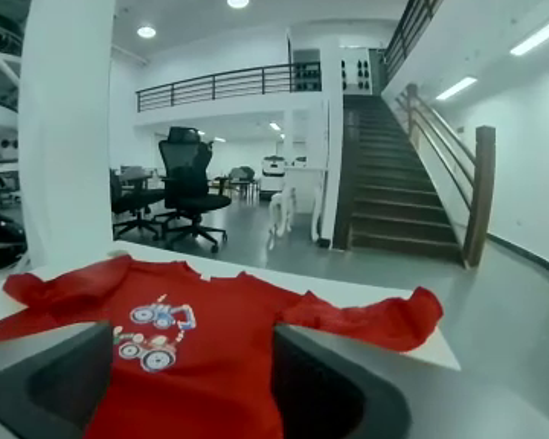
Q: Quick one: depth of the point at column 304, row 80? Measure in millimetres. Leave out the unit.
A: 5368
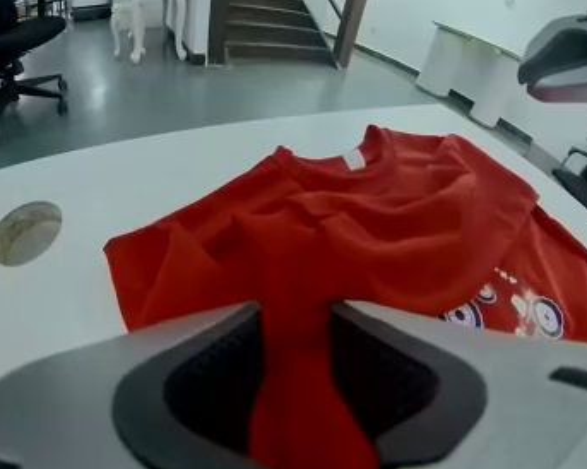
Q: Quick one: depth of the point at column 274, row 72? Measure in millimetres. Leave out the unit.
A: 1853
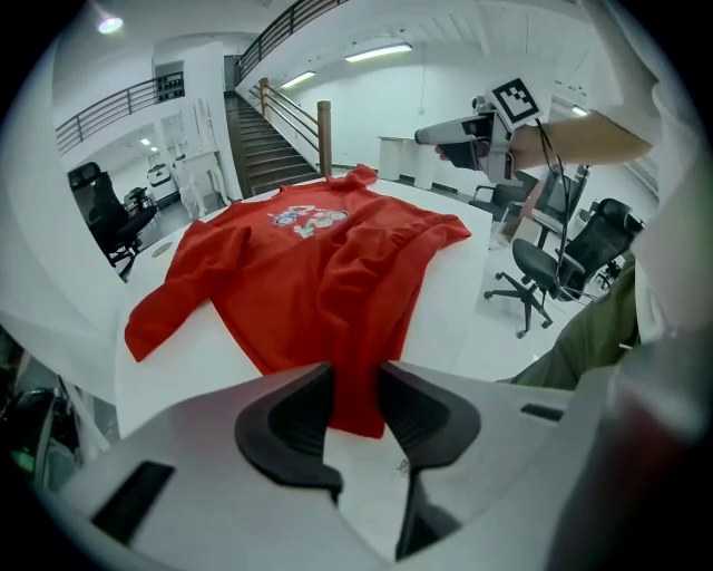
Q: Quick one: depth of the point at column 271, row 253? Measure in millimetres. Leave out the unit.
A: 216
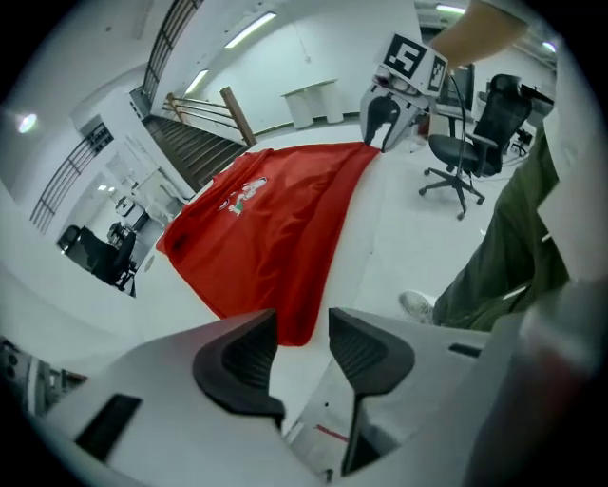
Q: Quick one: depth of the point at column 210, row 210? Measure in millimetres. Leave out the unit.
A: 294
